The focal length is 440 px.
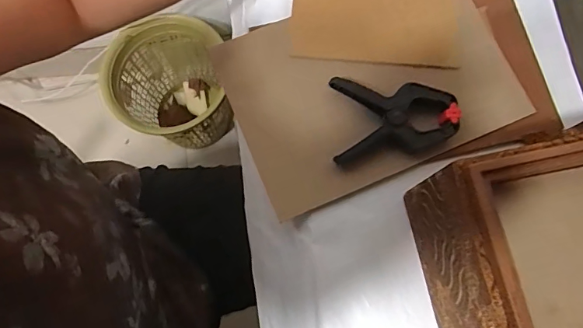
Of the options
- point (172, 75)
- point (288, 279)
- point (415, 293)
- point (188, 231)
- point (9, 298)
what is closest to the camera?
point (9, 298)

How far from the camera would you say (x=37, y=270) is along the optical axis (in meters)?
0.212

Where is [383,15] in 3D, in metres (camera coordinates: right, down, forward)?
(0.084, -0.134, 0.400)

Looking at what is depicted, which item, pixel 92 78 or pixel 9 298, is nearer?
pixel 9 298

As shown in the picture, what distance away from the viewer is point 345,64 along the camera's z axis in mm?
397

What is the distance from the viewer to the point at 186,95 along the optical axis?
1157mm

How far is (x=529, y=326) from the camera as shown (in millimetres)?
232

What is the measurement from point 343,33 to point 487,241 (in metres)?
0.229

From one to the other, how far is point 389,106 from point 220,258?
29.2 centimetres

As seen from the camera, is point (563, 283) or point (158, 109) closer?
point (563, 283)

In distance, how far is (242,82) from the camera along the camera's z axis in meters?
0.395

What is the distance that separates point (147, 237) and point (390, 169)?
0.809 feet

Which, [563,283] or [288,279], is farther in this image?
[288,279]

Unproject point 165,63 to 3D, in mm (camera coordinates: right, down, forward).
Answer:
(-325, -259, 1132)

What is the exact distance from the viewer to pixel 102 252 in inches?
10.11

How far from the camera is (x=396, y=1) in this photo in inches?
15.84

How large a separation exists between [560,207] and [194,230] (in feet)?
1.302

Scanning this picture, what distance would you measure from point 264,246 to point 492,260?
21.7cm

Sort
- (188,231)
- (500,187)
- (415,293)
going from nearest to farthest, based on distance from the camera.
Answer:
1. (500,187)
2. (415,293)
3. (188,231)

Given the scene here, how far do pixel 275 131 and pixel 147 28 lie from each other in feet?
2.243

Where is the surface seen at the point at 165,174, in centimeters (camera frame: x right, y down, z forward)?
(-15.6, 1.3, 54.3)

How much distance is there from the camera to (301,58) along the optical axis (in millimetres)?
397

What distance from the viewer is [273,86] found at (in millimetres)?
395
